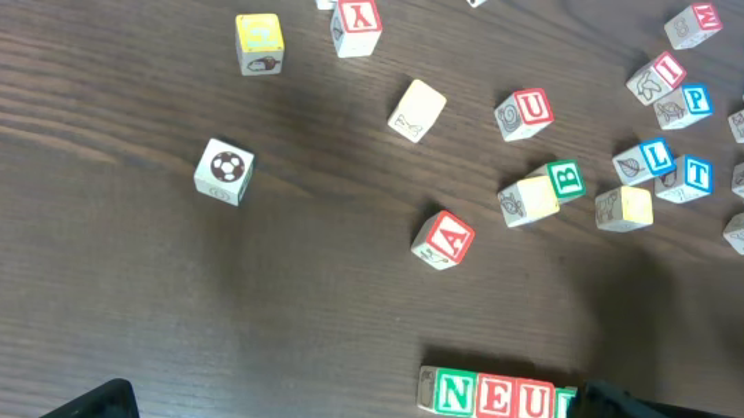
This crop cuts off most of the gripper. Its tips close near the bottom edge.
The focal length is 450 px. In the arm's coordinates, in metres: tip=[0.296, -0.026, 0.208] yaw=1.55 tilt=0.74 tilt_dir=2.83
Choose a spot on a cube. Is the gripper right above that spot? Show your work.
Cube: pixel (442, 237)
Going straight down, the gripper lands at: (265, 373)
Error right in the picture ≈ 0.114 m
Error up in the picture ≈ 0.094 m
Picture right, in the arm's axes = (cos(yaw), sin(yaw)) = (cos(1.55), sin(1.55)) = (0.021, 1.000)
Picture up, in the arm's axes = (-sin(yaw), cos(yaw)) = (-1.000, 0.021)
Move = error right * picture right + error up * picture up = 0.114 * (0.021, 1.000) + 0.094 * (-1.000, 0.021) = (-0.092, 0.116) m
New position = tip + move = (0.296, -0.026) + (-0.092, 0.116) = (0.204, 0.090) m
Distance to move = sqrt((-0.092)^2 + 0.116^2) = 0.148 m
Lined up (within 0.02 m)? 0.148 >= 0.02, so no
